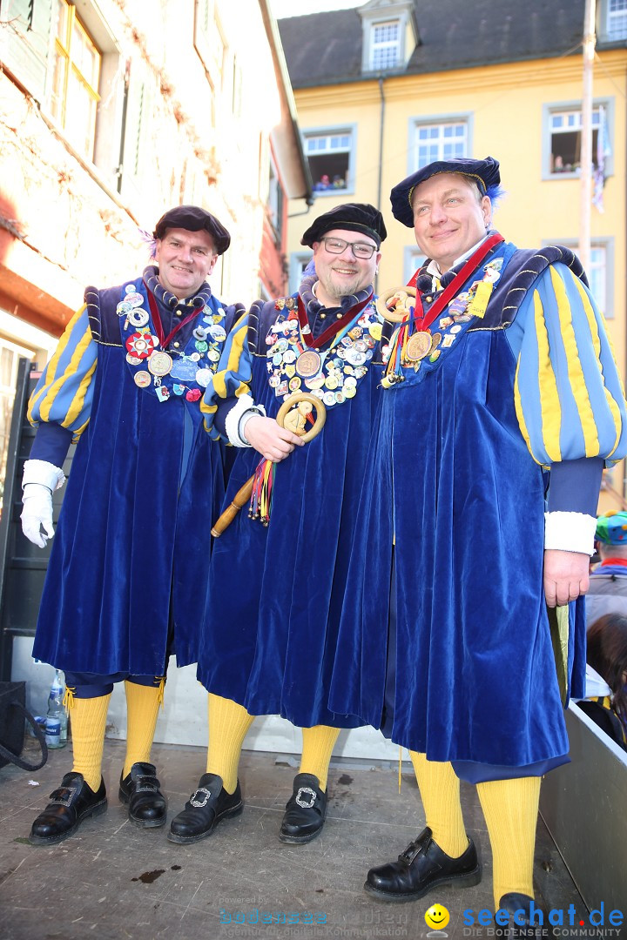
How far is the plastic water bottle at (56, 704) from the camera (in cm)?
320.3
